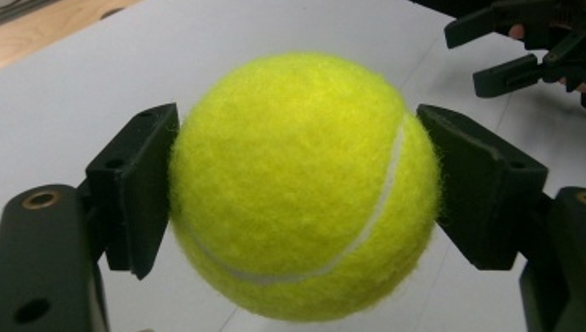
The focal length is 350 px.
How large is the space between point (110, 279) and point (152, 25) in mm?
275

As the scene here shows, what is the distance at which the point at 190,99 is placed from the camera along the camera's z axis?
11.95 inches

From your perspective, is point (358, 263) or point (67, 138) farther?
point (67, 138)

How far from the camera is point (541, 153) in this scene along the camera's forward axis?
318 millimetres

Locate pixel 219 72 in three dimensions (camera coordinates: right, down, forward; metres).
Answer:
(-0.071, -0.090, 0.330)

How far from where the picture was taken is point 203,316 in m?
0.200

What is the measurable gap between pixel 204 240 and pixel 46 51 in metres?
0.347

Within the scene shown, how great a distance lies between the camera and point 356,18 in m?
0.421

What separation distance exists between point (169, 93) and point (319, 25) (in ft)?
0.643

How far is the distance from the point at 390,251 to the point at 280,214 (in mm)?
26

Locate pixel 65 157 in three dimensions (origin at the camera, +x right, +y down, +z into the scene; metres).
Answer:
(-0.169, -0.006, 0.250)

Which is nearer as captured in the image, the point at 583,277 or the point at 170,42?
the point at 583,277

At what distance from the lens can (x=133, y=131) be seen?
3.44 inches

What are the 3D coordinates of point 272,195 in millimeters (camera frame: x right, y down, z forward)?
(-4, 6, 75)

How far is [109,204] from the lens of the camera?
7.3 centimetres

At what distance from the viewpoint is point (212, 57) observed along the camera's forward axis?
34.2 centimetres

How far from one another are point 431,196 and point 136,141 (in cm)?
7.2

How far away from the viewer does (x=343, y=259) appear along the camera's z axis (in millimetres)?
77

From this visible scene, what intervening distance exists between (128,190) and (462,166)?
0.262 feet

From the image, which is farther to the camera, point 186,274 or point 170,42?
point 170,42

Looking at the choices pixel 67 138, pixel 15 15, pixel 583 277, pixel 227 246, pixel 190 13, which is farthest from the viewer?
pixel 15 15

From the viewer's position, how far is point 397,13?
439mm

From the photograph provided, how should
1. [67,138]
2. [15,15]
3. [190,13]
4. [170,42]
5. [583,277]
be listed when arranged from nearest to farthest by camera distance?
[583,277]
[67,138]
[170,42]
[190,13]
[15,15]
